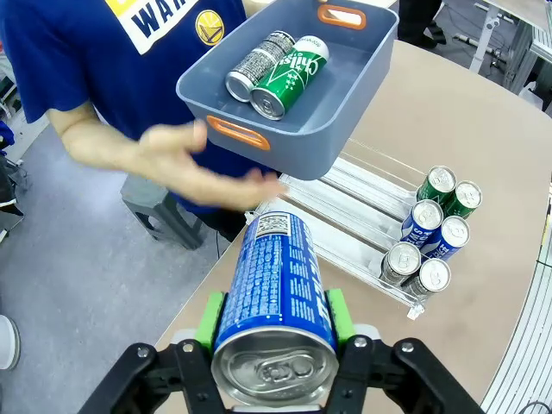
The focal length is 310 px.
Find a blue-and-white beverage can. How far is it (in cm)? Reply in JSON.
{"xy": [274, 290], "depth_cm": 12.2}
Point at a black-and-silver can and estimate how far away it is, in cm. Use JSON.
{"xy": [259, 65], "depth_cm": 38.4}
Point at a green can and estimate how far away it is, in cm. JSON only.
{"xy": [289, 76], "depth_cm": 37.8}
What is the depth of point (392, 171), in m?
0.64
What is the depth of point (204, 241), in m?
1.61
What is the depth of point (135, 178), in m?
1.32
